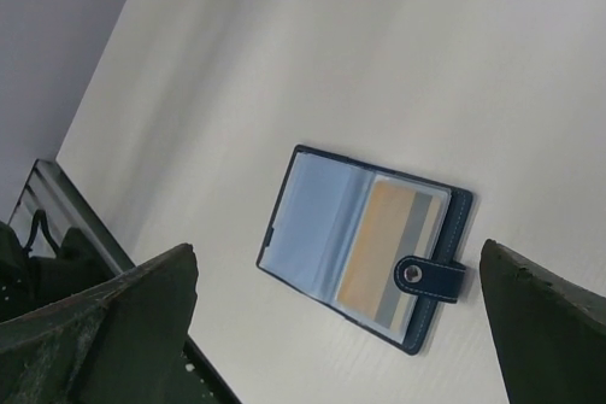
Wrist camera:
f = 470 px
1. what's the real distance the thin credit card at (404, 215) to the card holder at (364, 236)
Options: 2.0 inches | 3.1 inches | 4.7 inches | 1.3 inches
1.3 inches
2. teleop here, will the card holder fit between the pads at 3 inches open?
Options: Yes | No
No
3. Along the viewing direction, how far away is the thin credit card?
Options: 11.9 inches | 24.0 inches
11.9 inches
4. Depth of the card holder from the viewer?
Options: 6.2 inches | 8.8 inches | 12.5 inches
12.5 inches
